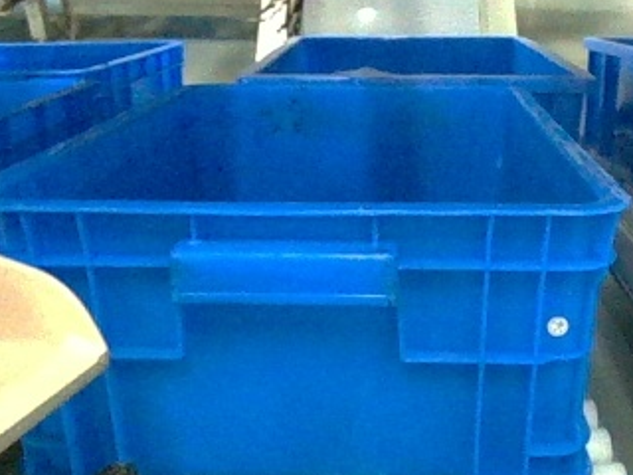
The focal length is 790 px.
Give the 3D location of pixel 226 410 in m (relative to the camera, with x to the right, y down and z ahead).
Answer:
(-0.046, 0.090, 0.409)

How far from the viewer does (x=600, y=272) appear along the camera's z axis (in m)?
0.36

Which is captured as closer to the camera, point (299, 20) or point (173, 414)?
point (173, 414)

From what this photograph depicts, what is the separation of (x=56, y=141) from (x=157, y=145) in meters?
0.12

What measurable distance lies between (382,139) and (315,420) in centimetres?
43.4

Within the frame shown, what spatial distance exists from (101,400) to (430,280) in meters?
0.18

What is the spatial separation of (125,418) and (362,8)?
1.23 metres

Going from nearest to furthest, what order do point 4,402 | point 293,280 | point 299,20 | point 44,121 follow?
point 4,402 → point 293,280 → point 44,121 → point 299,20

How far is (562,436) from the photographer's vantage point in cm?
39.7

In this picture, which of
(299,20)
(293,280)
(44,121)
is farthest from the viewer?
(299,20)

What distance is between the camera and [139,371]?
0.41 m

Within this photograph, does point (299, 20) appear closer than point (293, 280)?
No

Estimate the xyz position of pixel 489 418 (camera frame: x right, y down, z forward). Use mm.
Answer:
(88, 93, 394)

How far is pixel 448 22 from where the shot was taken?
5.020 feet

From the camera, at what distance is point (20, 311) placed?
33.0 centimetres

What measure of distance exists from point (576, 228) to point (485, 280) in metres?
0.05

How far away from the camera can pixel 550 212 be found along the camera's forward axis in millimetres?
349

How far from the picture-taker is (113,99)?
93.3 centimetres

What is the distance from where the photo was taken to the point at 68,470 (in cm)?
42.9

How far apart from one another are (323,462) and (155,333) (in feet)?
0.37

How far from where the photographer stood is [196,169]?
76.3cm

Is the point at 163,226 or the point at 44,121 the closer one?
the point at 163,226

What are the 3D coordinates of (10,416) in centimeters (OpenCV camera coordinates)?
(-10.7, 6.4, 28.6)
